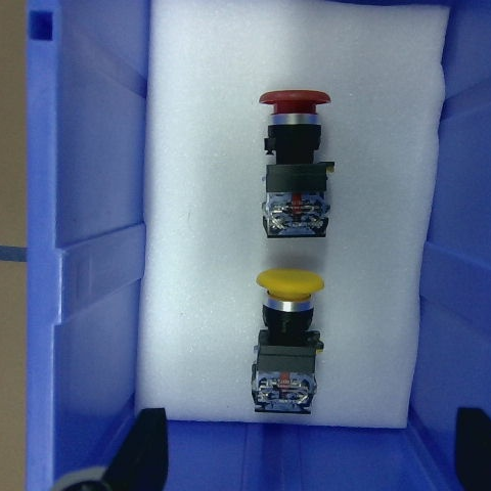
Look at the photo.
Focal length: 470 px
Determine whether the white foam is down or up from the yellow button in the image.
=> up
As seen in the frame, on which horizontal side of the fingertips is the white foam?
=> left
